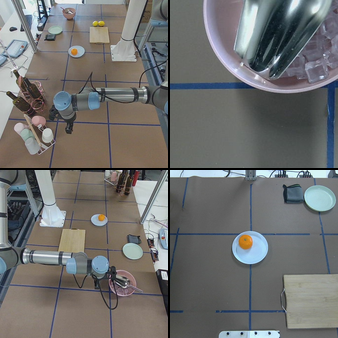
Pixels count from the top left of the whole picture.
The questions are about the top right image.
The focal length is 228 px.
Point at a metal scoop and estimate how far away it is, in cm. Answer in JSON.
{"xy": [279, 25], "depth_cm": 26.8}
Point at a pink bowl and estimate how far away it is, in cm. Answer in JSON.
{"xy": [224, 56], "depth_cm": 26.9}
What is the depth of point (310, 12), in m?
0.251
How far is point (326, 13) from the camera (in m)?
0.244
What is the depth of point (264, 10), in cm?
26.5
